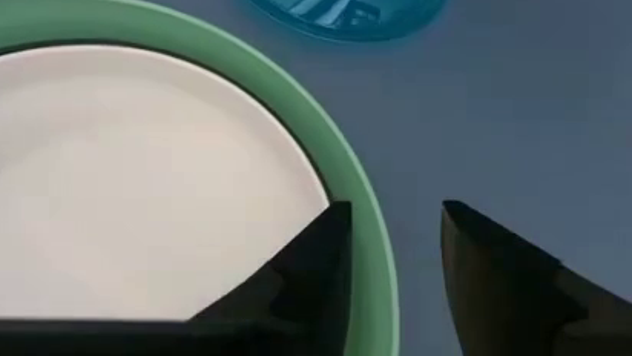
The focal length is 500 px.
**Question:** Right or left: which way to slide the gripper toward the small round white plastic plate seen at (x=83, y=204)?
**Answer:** Left, as far as I can tell.

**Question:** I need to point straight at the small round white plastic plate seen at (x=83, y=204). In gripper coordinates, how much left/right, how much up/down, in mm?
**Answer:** You'd move 126 millimetres left and 48 millimetres down.

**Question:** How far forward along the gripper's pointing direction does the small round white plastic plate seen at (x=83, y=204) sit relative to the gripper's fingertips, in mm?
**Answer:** 95 millimetres.

